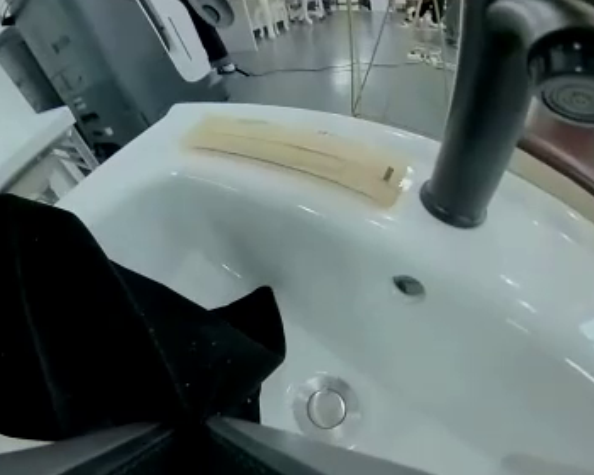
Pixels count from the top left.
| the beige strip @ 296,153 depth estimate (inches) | 9 |
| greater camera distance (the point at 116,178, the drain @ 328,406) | point at 116,178 |
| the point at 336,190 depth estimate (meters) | 0.21 |
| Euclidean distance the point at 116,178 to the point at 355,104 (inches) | 55 |
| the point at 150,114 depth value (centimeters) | 106 |
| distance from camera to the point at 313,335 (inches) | 10 |
